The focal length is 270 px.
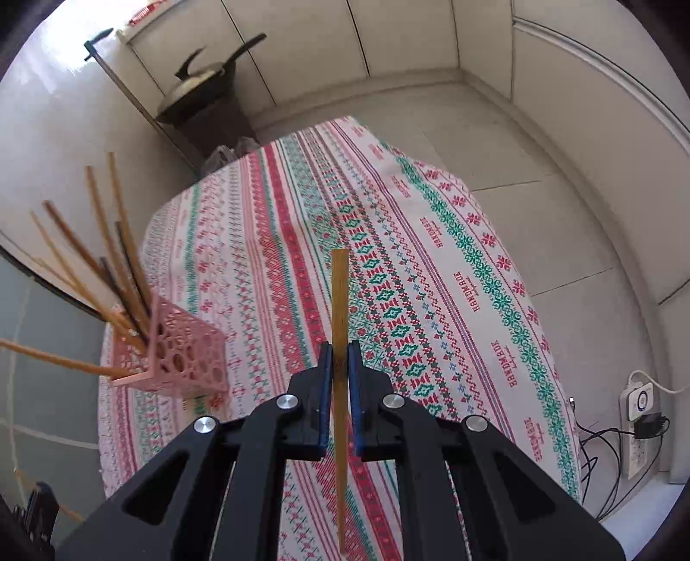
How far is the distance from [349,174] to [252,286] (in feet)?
0.590

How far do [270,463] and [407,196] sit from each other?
0.282 meters

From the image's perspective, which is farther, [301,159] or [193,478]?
[301,159]

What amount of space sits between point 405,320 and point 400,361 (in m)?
0.036

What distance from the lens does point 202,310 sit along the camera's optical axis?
0.289 metres

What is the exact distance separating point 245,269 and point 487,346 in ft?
0.857

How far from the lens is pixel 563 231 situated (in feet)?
1.519

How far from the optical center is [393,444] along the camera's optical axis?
0.215ft

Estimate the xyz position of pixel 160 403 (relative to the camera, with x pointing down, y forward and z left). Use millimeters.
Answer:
(146, 248, 222)

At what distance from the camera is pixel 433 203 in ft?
0.875

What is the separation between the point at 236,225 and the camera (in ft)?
1.075

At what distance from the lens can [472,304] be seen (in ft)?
0.687

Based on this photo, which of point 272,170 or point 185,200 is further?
point 185,200

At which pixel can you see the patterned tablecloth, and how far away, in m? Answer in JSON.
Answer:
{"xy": [469, 294], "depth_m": 0.215}

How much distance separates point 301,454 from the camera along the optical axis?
66 millimetres

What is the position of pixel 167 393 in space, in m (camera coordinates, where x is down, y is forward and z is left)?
(0.110, 0.212, 0.175)

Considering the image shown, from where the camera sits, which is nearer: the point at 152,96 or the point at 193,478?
the point at 193,478

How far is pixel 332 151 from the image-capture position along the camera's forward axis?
0.348m
